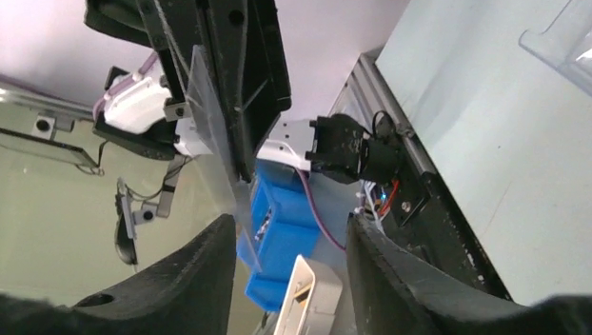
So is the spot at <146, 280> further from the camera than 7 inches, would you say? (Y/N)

N.

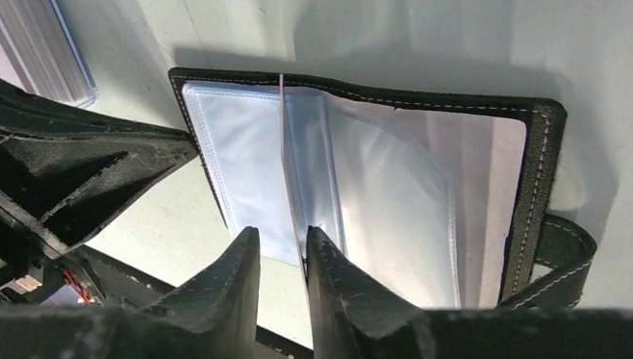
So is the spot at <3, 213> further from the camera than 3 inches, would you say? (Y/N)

Y.

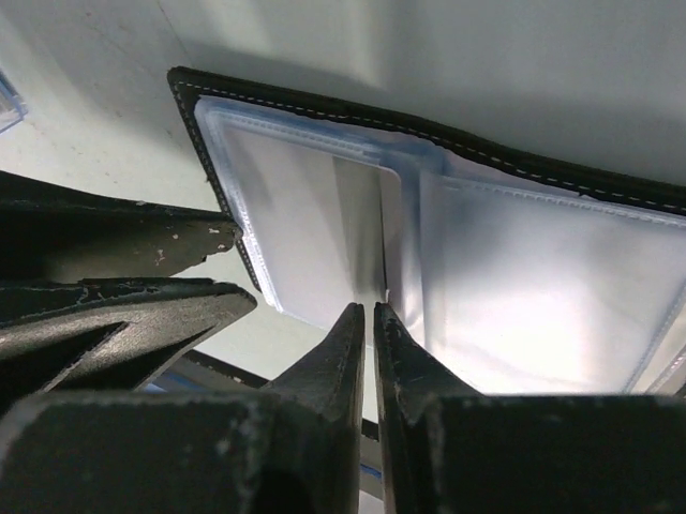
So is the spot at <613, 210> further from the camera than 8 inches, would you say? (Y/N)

N.

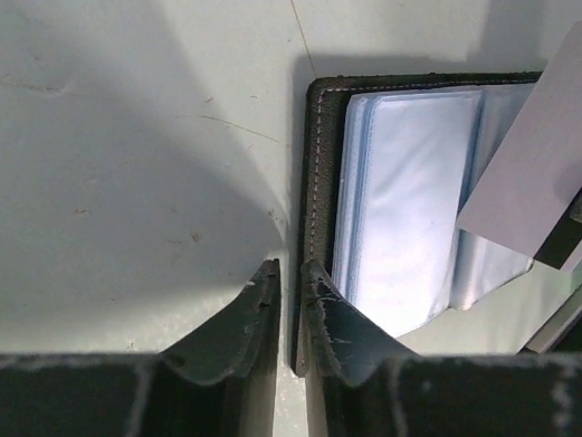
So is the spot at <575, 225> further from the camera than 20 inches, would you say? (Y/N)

N.

